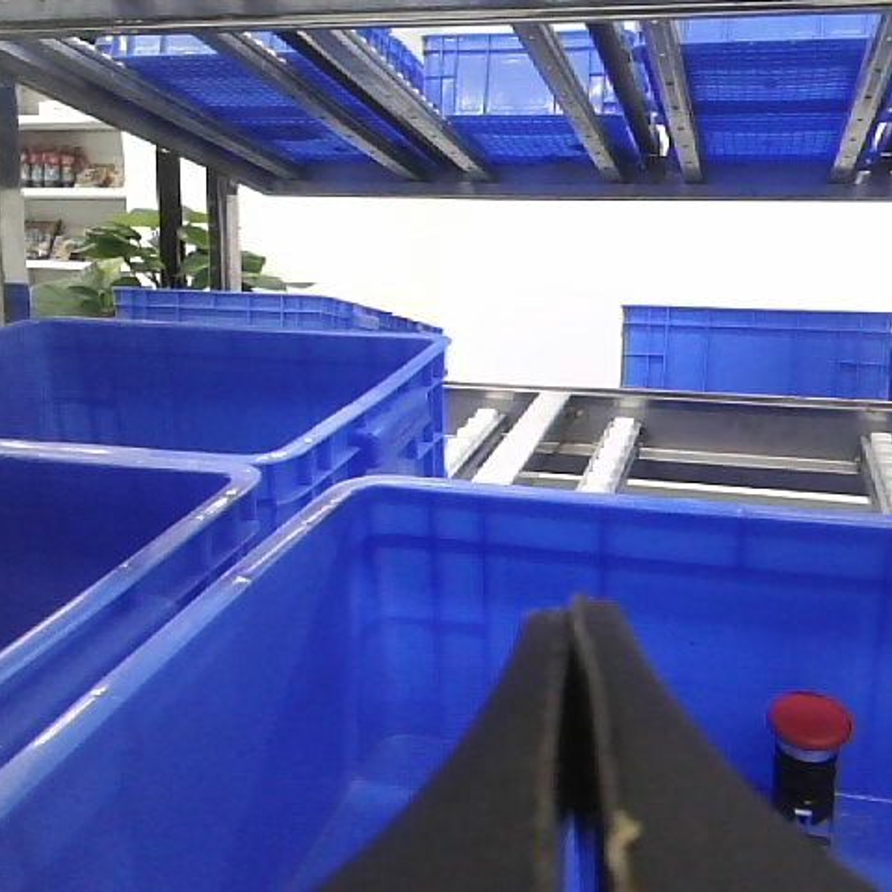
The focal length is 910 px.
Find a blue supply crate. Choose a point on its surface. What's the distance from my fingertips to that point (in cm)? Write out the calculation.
Where the fingertips would meet: at (577, 676), depth ≈ 11.7 cm
Blue supply crate: at (677, 348), depth ≈ 154.2 cm
Ahead = object depth - fingertip depth = 154.2 - 11.7 = 142.5 cm
Right of the fingertips ≈ 20.6 cm
Down from the fingertips ≈ -16.1 cm
Straight-line distance = √(ahead² + right² + down²) = √(142.5² + 20.6² + (-16.1)²) = 144.9 cm
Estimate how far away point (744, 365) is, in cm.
153.5
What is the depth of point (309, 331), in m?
0.83
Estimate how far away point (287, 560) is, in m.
0.42
